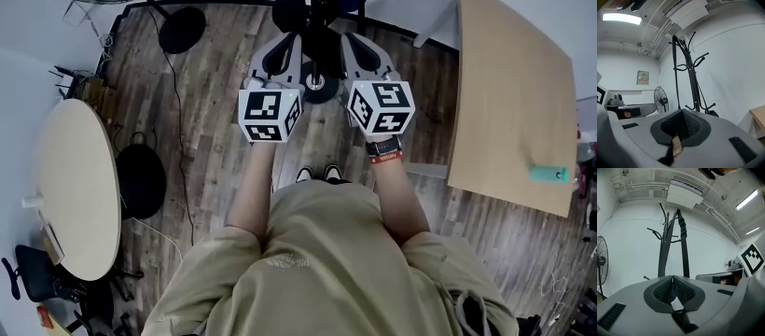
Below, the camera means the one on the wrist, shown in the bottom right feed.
The range from the camera to point column 699, row 240 is 1.4 metres.
Point column 645, row 208 has a depth from the camera of 0.9 metres.
The estimated depth of point column 692, row 232 from the camera is 1.4 metres.
From the viewpoint of this photo, point column 687, row 224 is 1.4 metres away.
